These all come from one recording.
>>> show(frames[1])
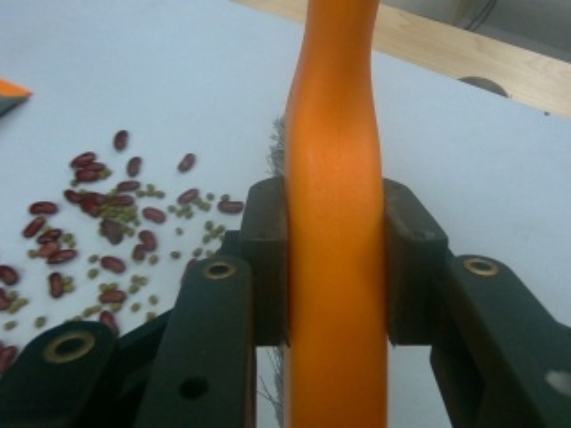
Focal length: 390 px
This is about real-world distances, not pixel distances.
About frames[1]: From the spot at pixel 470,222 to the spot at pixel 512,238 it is 26 mm.
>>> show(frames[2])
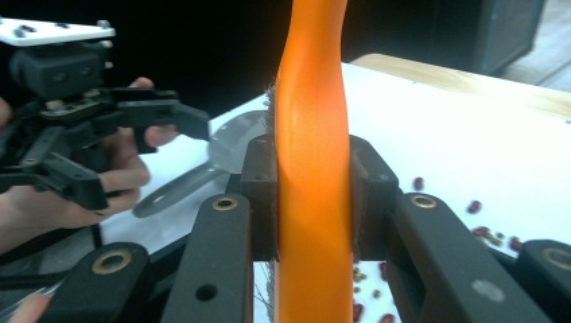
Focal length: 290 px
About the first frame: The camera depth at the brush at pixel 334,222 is 72 mm.
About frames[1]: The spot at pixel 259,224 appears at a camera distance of 80 mm.
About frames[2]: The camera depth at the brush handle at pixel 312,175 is 75 mm.
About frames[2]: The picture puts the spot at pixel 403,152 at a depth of 346 mm.
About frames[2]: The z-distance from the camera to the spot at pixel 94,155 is 240 mm.
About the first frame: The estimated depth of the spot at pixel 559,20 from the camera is 1186 mm.
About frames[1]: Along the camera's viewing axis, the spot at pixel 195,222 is 240 mm out.
